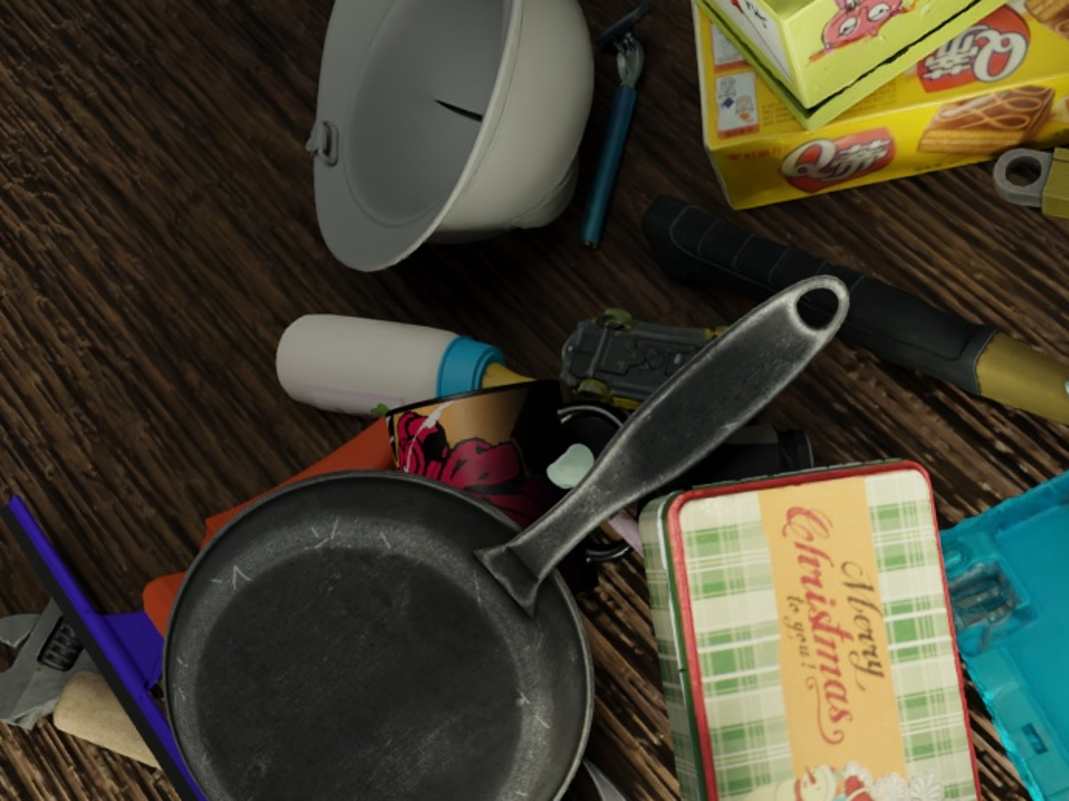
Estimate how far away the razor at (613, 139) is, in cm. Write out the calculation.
Opposite edges: (618, 19), (599, 244)
Actual size parallel to the image plane ≈ 12.4 cm
Size in the image = √((618 − 599)² + (244 − 19)²) = 226 px
Focal length ≈ 1420 px
Depth = focal length × actual size / size in the image = 1420 × 12.4 / 226 = 77.9 cm
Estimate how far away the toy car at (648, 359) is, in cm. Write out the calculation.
Opposite edges: (560, 378), (722, 329)
Actual size parallel to the image plane ≈ 8.5 cm
Size in the image = √((722 − 560)² + (378 − 329)²) = 169 px
Depth = focal length × actual size / size in the image = 1420 × 8.5 / 169 = 71.4 cm
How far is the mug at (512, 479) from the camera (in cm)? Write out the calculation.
Opposite edges: (400, 407), (620, 557)
Actual size parallel to the image plane ≈ 12.3 cm
Size in the image = √((620 − 400)² + (557 − 407)²) = 266 px
Depth = focal length × actual size / size in the image = 1420 × 12.3 / 266 = 65.7 cm
